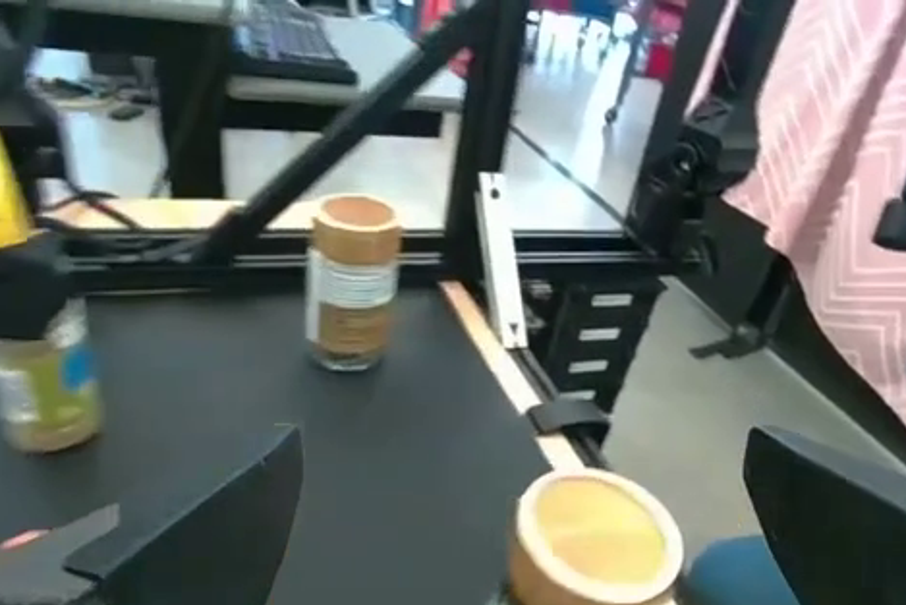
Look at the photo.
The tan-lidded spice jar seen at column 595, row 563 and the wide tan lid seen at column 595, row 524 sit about 17 millimetres from each other.
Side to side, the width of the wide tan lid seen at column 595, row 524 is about 58 millimetres.
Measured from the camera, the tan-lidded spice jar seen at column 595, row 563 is 208 millimetres away.
